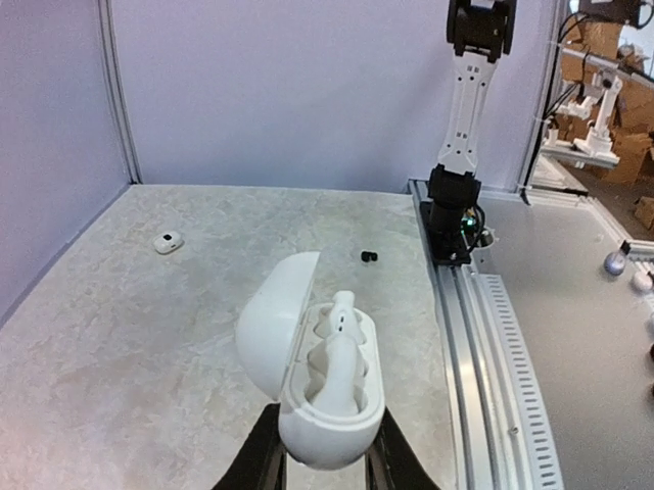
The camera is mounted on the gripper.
What's the camera depth reading for the spot at x=237, y=232, in inches? Answer in JSON.
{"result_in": 25.1}
Compare the depth of the spot at x=437, y=102 and the open charging case seen at x=322, y=409; which is closer to the camera? Answer in JSON.
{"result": "open charging case seen at x=322, y=409"}
If I'm looking through this camera, how far away is the spot at x=401, y=206, in inches? Answer in JSON.
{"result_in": 28.3}
How far back from the lens is the spot at x=360, y=282, in inches? Answer in JSON.
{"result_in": 20.9}
Depth to the spot at x=428, y=212, please. Give it in inches. Answer in JSON.
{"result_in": 26.5}
From this vantage point, how far off is the spot at x=496, y=97, in inches? Answer in JSON.
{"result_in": 26.2}
What depth does the camera see the spot at x=511, y=417 at, in inches? Answer in JSON.
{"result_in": 13.1}
